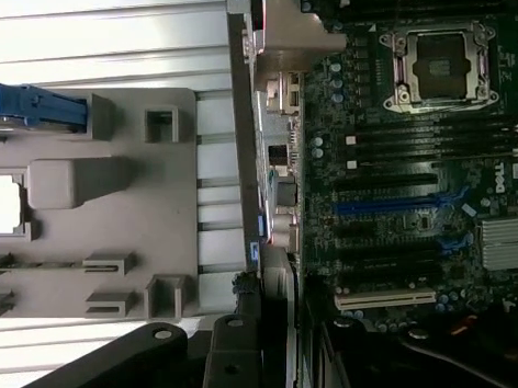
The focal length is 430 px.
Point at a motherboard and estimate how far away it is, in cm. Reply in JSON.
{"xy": [449, 145], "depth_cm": 37.6}
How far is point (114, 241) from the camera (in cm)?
39.1
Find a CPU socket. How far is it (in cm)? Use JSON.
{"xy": [441, 59], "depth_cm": 37.1}
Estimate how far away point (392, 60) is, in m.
0.371
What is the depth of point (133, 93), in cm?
38.6
